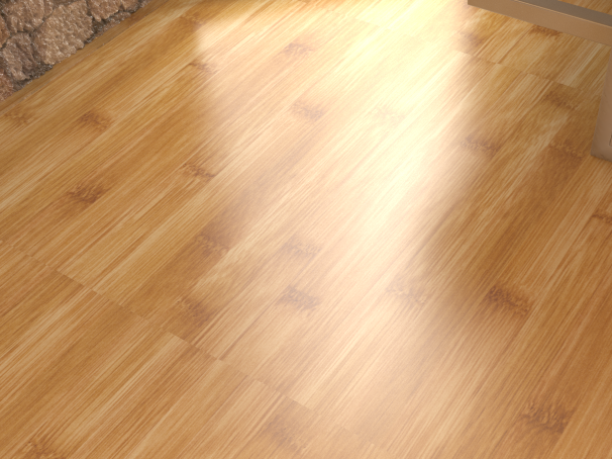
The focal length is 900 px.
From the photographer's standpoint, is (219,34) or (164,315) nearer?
(164,315)

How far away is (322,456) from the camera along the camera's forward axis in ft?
3.66

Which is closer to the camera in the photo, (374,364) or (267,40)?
(374,364)

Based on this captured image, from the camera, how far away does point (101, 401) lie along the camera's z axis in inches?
47.3

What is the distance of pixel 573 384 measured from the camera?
1164 millimetres

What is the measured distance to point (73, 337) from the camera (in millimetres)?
1290

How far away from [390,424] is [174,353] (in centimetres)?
32

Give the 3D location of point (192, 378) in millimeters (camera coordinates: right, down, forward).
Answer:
(-155, 203, 1219)

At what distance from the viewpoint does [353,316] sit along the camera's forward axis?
1.28m

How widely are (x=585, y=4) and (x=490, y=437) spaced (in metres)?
1.07

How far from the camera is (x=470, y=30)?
179 centimetres

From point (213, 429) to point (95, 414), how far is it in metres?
0.16

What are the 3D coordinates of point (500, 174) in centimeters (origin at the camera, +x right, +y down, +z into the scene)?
(32, -9, 148)

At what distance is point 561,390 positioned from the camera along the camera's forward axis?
116cm

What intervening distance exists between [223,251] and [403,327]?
0.32m

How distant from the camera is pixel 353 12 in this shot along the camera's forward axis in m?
1.87

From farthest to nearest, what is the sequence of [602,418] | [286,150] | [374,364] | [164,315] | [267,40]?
1. [267,40]
2. [286,150]
3. [164,315]
4. [374,364]
5. [602,418]

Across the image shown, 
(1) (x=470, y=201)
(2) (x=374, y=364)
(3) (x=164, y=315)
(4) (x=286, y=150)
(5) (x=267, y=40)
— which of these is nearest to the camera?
(2) (x=374, y=364)

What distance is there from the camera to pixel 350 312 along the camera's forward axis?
4.21 feet

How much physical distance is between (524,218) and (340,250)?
294 millimetres

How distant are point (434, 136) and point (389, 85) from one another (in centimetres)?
17

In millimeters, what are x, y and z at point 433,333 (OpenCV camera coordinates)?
(179, 145, 1245)

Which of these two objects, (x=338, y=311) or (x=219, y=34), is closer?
(x=338, y=311)
